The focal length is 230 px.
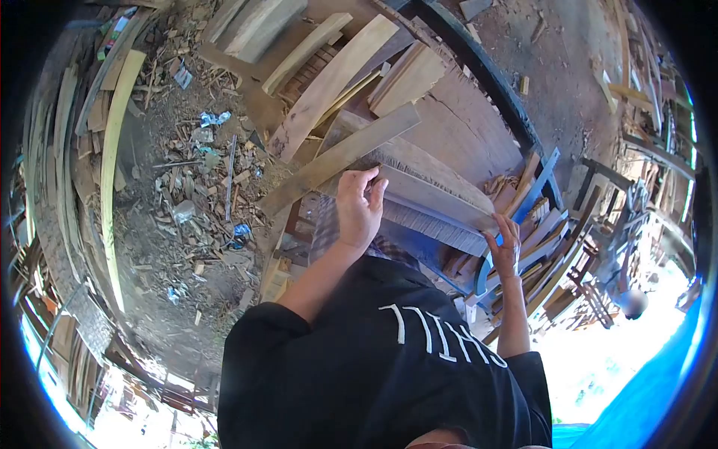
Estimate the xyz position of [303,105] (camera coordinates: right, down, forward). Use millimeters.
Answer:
(-88, -187, 319)

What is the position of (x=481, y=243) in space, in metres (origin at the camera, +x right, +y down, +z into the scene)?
(0.294, 0.043, 0.500)

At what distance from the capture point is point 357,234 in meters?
0.346

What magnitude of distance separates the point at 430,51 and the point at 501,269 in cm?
47.3

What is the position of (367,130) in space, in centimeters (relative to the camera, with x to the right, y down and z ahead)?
(1.3, -15.3, 35.1)

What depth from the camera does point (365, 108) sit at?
0.406m

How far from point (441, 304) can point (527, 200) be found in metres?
0.424

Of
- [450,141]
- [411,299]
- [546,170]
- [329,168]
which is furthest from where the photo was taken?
[546,170]

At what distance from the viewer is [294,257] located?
0.817 m

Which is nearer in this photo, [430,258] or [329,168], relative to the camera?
[329,168]

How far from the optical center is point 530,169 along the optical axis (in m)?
0.502

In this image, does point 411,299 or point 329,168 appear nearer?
point 411,299

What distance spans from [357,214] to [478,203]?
0.972 ft

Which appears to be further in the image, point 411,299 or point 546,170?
point 546,170

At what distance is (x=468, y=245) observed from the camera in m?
0.498

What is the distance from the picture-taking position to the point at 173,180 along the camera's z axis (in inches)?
39.72

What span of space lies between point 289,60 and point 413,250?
1.695ft

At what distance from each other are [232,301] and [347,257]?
1698 millimetres

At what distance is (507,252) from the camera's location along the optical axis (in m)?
0.404

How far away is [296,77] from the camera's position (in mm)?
344

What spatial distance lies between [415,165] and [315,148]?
0.196 m

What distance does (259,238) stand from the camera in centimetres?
126.9

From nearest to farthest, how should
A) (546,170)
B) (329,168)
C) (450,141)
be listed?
1. (329,168)
2. (450,141)
3. (546,170)
